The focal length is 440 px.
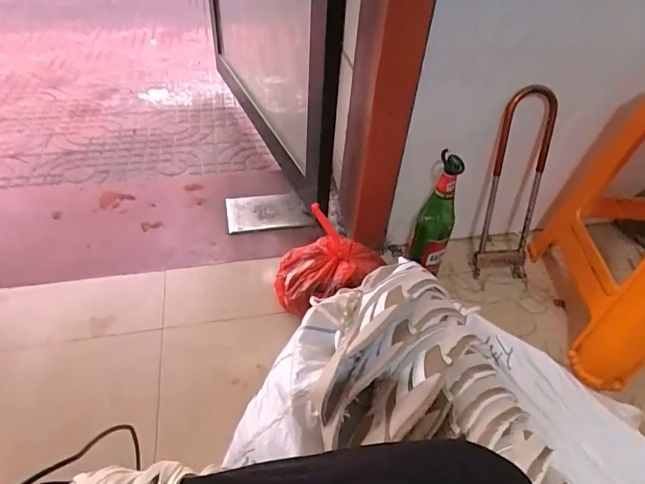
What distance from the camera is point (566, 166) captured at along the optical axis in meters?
0.99

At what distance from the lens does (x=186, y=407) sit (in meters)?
0.72

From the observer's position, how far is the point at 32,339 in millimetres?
749

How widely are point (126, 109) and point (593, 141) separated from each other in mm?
1145

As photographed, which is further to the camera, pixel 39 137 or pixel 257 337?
pixel 39 137

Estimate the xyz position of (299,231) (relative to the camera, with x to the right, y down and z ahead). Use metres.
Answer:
(-0.054, -0.025, 1.024)

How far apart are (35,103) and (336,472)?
4.234 ft

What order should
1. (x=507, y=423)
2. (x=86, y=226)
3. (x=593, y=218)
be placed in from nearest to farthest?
(x=507, y=423) → (x=86, y=226) → (x=593, y=218)

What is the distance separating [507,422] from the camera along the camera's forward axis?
1.600 ft

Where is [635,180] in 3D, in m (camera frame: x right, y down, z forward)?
(0.723, -0.143, 1.018)

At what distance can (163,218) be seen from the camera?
940 mm

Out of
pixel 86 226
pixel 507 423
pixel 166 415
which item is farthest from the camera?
pixel 86 226

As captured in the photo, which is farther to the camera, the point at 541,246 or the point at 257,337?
the point at 541,246

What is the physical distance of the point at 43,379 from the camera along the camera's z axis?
0.72 meters

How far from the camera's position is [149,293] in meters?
0.83

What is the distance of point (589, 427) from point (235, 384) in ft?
1.75

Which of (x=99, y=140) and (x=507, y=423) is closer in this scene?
(x=507, y=423)

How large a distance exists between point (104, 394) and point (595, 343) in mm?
839

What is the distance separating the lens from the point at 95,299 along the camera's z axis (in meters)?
0.83

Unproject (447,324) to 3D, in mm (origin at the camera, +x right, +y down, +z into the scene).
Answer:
(160, 105, 564)

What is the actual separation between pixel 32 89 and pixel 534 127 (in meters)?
1.28

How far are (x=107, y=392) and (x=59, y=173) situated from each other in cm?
57.2

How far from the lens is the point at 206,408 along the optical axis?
2.358ft
